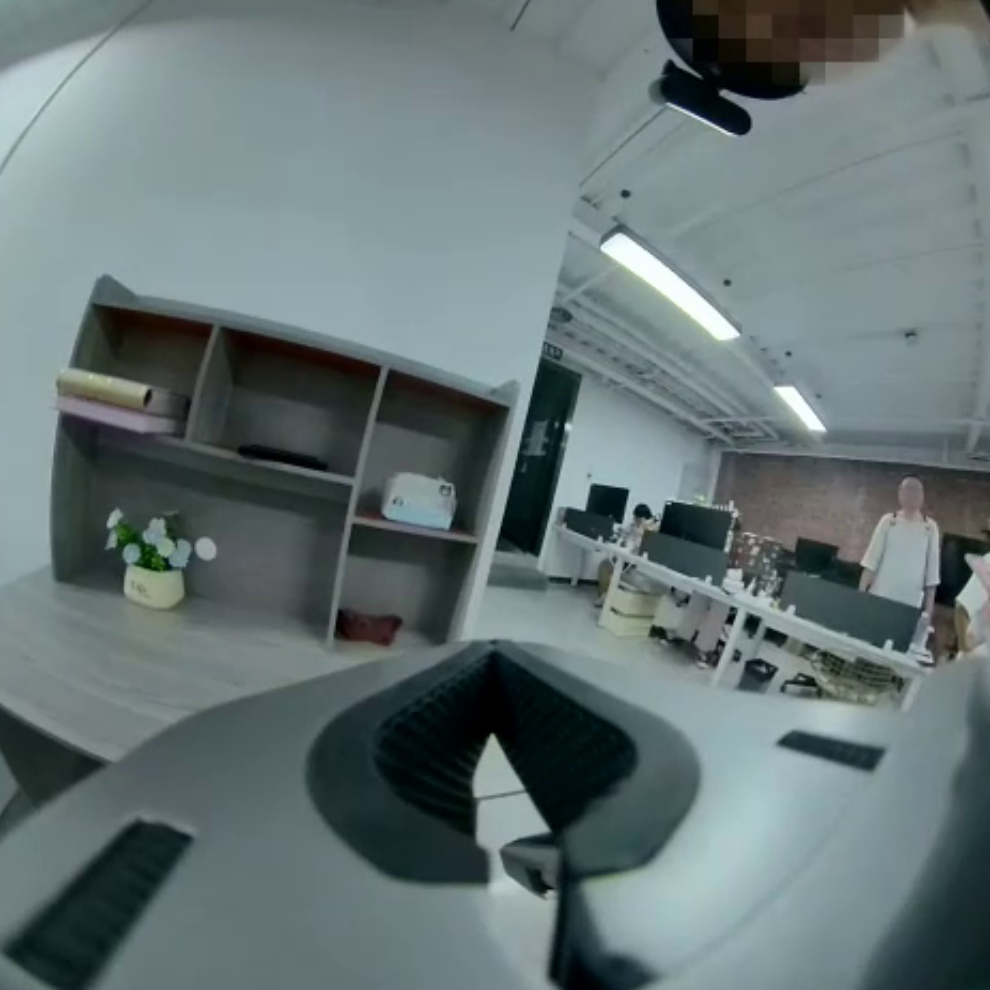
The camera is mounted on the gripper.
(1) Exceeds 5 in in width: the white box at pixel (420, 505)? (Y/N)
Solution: N.
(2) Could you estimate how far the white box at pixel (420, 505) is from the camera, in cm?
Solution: 59.7 cm.
